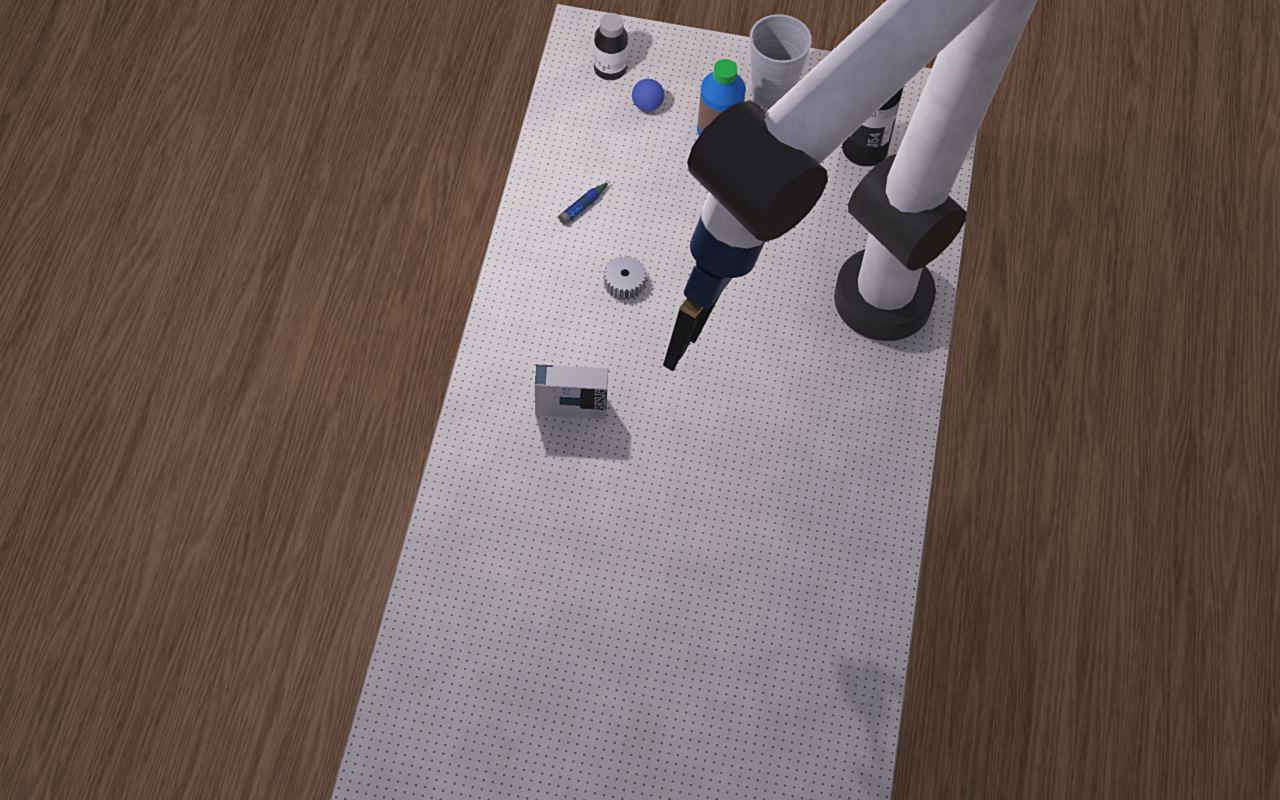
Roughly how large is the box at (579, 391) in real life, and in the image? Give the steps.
Physical size ≈ 8.2 cm
Opposite edges: (535, 389), (606, 393)
Size in the image = sqrt((606 - 535)^2 + (393 - 389)^2) = 71 px
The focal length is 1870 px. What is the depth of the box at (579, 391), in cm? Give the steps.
Distance from the camera = focal length * physical size / size in the image = 1870 * 8.2 / 71 = 216.0 cm
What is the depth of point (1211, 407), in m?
2.98
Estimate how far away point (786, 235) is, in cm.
236.1
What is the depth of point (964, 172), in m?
2.42
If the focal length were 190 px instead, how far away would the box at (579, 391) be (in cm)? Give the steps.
Distance from the camera = focal length * physical size / size in the image = 190 * 8.2 / 71 = 21.9 cm
